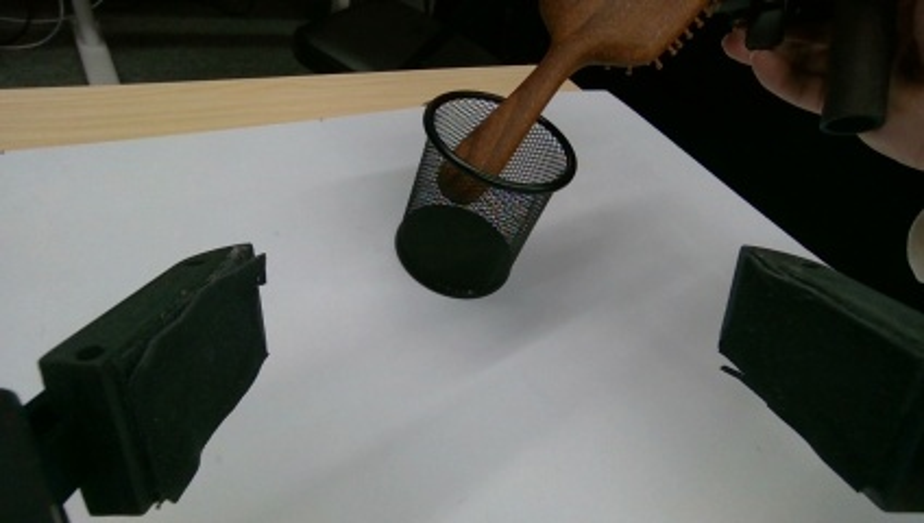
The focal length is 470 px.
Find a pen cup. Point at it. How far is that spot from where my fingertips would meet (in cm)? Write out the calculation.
Where the fingertips would meet: pixel (502, 293), depth ≈ 11.4 cm
Pen cup: pixel (460, 238), depth ≈ 27.3 cm
Forward = object depth - fingertip depth = 27.3 - 11.4 = 15.9 cm
Right of the fingertips ≈ -1.0 cm
Down from the fingertips ≈ -2.1 cm
Total distance = √(forward² + right² + down²) = √(15.9² + (-1.0)² + (-2.1)²) = 16.1 cm
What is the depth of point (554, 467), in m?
0.250
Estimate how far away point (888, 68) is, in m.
0.223
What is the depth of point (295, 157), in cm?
35.0
